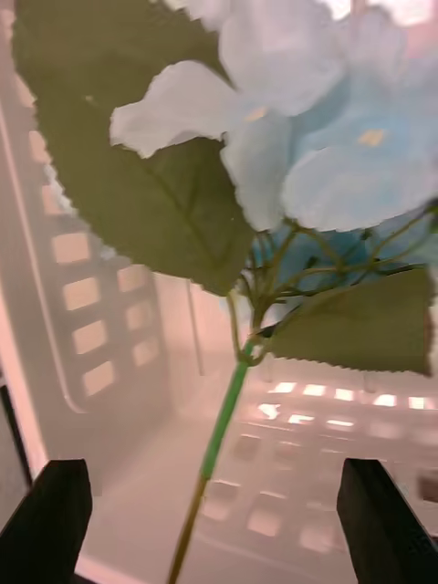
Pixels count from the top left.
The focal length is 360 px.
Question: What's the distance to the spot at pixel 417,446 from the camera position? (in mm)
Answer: Maybe 192 mm.

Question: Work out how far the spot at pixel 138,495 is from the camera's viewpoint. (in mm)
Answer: 201 mm or so.

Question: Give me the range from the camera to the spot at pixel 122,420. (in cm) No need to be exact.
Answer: Around 22 cm.

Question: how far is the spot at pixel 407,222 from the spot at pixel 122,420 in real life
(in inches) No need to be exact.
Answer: About 8 in.

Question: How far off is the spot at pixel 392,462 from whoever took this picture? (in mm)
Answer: Its depth is about 190 mm.

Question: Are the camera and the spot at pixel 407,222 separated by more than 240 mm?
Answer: No

